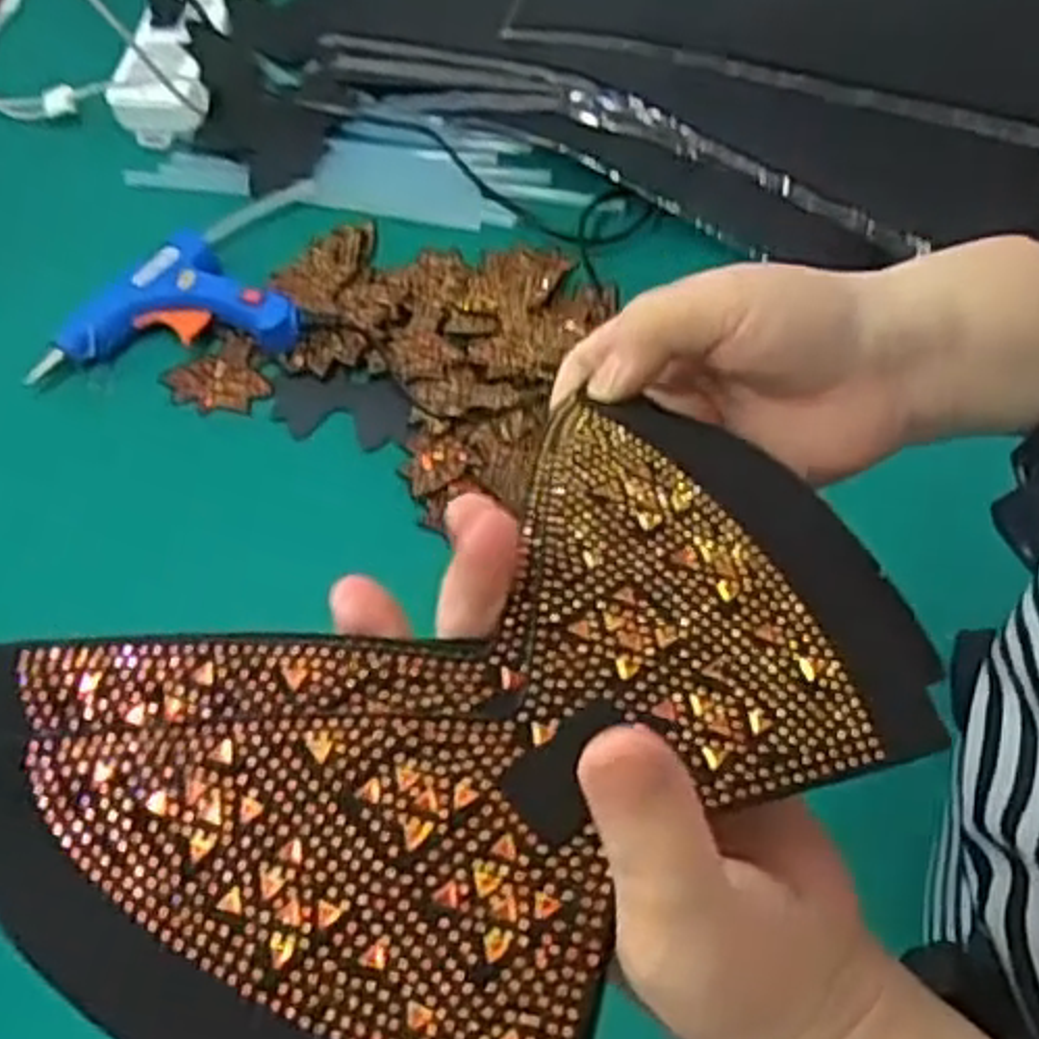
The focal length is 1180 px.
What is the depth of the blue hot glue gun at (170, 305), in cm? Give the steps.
Opposite edges: (32, 368), (300, 333)
Actual size ≈ 14.7 cm
Size in the image = √((300 − 32)² + (368 − 333)²) = 270 px
Distance = focal length × actual size ÷ size in the image = 1180 × 14.7 ÷ 270 = 64.2 cm
